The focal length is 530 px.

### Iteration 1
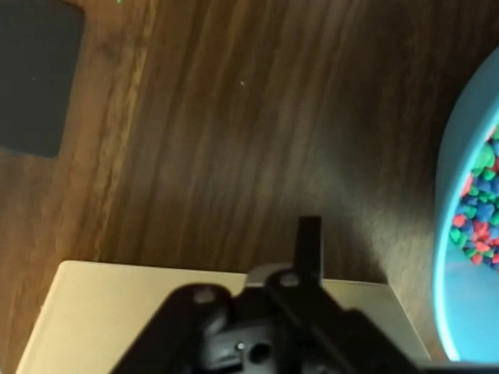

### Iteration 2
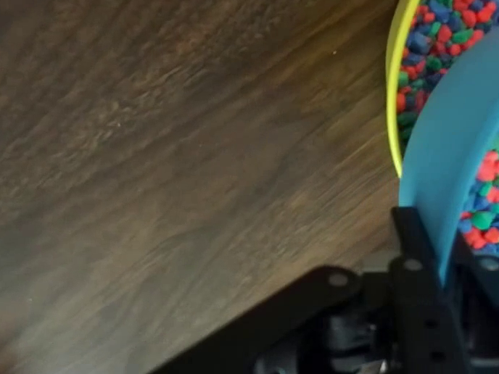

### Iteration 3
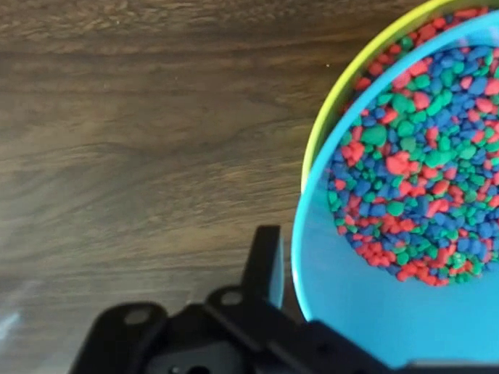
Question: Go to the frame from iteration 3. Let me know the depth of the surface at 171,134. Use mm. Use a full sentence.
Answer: The estimated depth of the surface at 171,134 from the camera is 290 millimetres.

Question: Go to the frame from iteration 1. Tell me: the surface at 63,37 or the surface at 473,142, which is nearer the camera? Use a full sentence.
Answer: For the surface at 63,37 versus the surface at 473,142, closer to the camera is the surface at 473,142.

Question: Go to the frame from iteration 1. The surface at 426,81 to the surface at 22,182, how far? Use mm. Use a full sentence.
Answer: The straight-line distance between the surface at 426,81 and the surface at 22,182 is 143 millimetres.

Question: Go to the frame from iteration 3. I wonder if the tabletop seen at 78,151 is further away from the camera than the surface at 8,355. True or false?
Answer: false

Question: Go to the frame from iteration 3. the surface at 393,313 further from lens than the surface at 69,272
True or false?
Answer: false

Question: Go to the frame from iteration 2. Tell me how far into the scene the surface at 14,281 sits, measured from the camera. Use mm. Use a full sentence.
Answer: The distance between the lens and the surface at 14,281 is 266 millimetres.

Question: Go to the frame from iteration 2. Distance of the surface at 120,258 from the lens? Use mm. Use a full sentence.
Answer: The surface at 120,258 lies at roughly 273 millimetres from the camera.

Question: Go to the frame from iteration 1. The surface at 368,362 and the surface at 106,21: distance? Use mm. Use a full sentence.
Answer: A string stretched from the surface at 368,362 to the surface at 106,21 would measure 129 millimetres.

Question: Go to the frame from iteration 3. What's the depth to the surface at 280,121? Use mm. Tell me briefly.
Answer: The surface at 280,121 is at a depth of 285 millimetres.

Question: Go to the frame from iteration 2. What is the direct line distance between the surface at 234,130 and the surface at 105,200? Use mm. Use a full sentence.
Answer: The straight-line distance between the surface at 234,130 and the surface at 105,200 is 67 millimetres.

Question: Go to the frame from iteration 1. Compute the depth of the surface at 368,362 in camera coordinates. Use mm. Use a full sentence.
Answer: Along the camera's viewing axis, the surface at 368,362 is 86 millimetres out.

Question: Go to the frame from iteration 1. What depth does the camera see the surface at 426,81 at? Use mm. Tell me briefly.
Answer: The surface at 426,81 sits 185 millimetres from the camera.

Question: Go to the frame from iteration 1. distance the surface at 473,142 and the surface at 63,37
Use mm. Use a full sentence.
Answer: distance from the surface at 473,142 to the surface at 63,37 is roughly 122 millimetres

